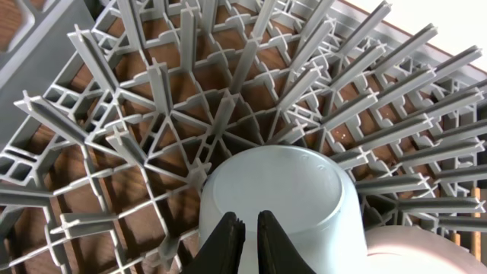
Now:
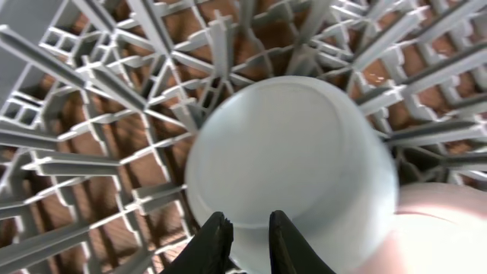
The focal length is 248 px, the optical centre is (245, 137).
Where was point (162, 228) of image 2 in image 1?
out of view
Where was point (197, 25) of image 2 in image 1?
[194, 88]
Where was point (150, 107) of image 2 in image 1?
[148, 162]
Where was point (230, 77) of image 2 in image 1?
[223, 135]
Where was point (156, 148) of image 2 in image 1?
[156, 202]
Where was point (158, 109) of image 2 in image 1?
[155, 163]
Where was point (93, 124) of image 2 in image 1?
[92, 179]
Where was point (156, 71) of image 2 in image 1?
[155, 128]
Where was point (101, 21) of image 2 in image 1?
[106, 81]
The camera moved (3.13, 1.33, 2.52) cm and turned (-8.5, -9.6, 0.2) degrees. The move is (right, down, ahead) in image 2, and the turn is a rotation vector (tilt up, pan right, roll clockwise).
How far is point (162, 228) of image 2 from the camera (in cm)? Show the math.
Same point in image 1: out of view, so can't triangulate
Depth by eye ≈ 20.4 cm
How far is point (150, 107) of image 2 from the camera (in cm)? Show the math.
Same point in image 1: (148, 162)
Lens distortion: small
Corrected for the turn = (148, 162) rotated by (8.5, 9.6, -0.2) degrees = (194, 125)
Shift in x = 194 − 150 = 44 px
Pixels from centre = 194 − 245 = -51 px
Depth = (focal length × move right − pixels from centre × move ahead) ÷ shift = (248 × 3.13 − (-51) × 2.52) ÷ 44 = (776.24 − (-128.52)) ÷ 44 = 904.76 ÷ 44 = 20.6 cm
